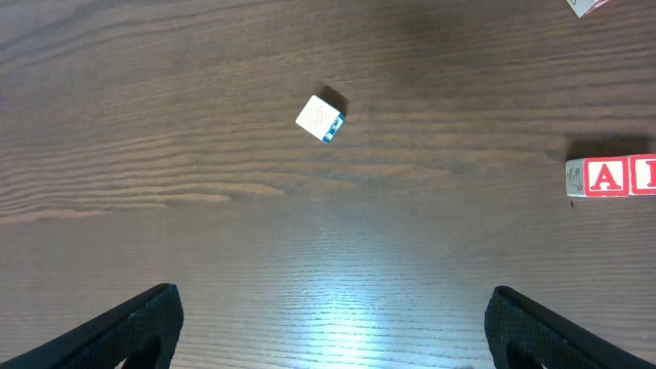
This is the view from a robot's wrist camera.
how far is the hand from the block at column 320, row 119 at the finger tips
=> 8.7 inches
